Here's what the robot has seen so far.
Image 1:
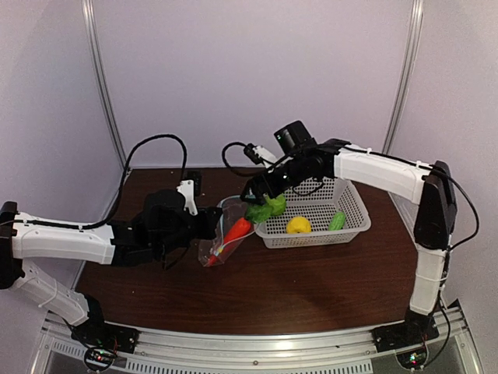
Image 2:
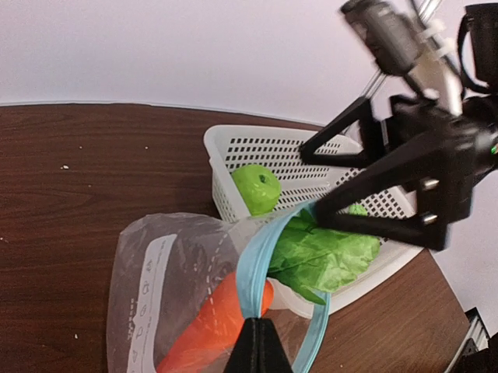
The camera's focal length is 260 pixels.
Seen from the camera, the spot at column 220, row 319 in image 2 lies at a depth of 174 mm.
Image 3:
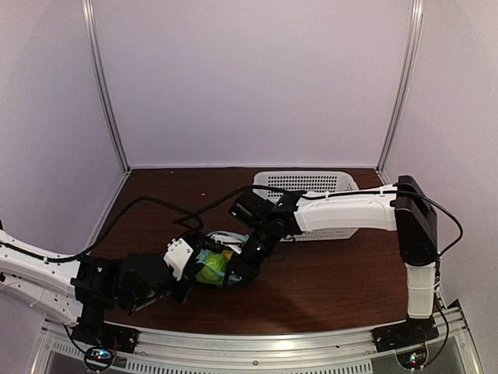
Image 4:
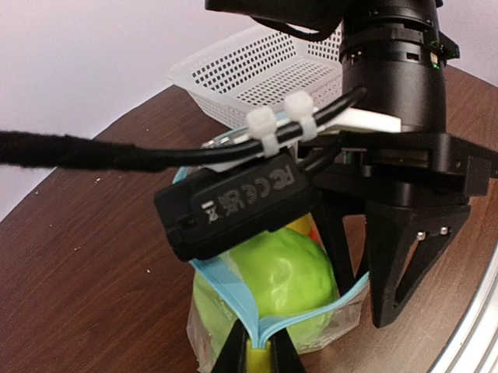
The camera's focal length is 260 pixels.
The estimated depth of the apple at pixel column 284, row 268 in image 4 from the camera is 107 mm.
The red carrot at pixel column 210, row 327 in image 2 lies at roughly 174 mm from the camera.
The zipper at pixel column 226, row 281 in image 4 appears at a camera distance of 94 mm.
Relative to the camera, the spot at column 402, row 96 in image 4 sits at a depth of 92 mm.
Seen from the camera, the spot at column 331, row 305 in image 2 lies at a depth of 226 mm.
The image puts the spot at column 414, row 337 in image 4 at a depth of 187 mm.
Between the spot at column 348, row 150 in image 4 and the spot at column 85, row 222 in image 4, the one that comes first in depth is the spot at column 348, row 150 in image 4.
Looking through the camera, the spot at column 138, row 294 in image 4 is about 269 mm away.
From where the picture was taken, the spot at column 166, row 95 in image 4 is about 562 mm away.
